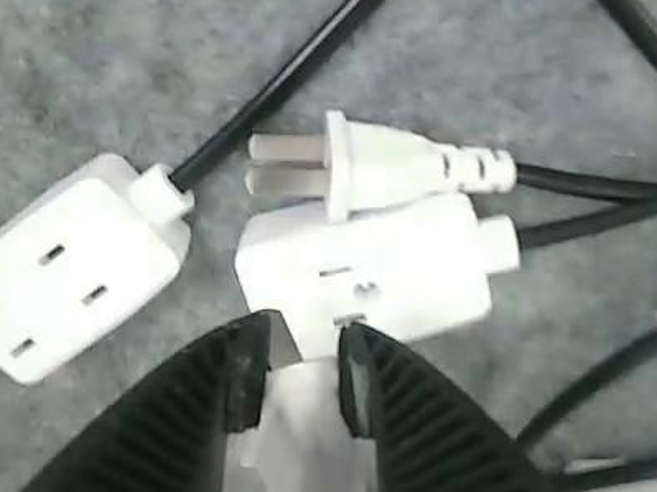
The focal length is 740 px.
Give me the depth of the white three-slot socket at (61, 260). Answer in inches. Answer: 5.9 in
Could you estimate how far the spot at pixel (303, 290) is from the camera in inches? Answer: 6.0 in
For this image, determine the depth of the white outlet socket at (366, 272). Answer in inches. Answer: 6.0 in
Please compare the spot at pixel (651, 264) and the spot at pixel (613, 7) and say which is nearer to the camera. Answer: The spot at pixel (613, 7)
